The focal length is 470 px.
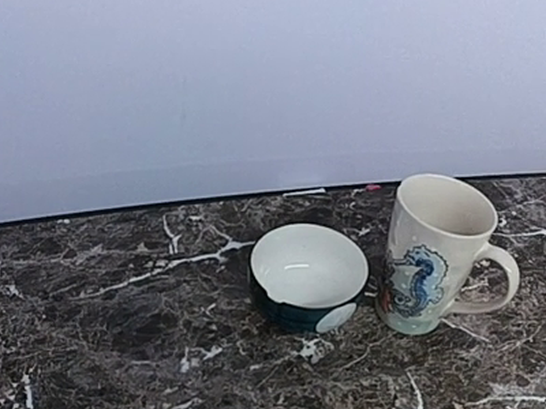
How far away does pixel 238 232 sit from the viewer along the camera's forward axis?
0.556 metres

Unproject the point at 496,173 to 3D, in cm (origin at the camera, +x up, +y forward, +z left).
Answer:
(5.8, 74.0, -38.0)

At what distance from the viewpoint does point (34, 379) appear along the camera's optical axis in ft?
1.207

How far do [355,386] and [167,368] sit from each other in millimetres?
171

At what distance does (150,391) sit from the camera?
0.374 meters

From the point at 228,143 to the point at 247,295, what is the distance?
202 millimetres

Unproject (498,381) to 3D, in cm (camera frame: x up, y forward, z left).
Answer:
(-16.8, 40.1, -22.5)

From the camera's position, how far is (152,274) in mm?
489

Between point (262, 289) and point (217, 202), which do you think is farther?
point (217, 202)

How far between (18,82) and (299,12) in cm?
32.5

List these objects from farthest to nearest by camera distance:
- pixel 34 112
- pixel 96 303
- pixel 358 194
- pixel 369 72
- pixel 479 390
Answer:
pixel 358 194, pixel 369 72, pixel 34 112, pixel 96 303, pixel 479 390

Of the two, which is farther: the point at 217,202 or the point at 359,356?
the point at 217,202

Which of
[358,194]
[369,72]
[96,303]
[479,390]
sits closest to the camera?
[479,390]

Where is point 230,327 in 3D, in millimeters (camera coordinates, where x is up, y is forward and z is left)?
(-119, 439, 41)

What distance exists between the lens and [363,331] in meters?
0.445

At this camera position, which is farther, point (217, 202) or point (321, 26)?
point (217, 202)

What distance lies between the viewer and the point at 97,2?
0.437 meters

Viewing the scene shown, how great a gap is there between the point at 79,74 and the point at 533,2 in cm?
60.4

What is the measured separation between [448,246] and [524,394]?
0.185 metres

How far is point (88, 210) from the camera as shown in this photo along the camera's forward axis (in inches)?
22.84

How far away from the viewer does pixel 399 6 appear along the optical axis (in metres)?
0.525

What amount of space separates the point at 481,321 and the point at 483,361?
0.056m

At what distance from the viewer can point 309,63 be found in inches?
21.39
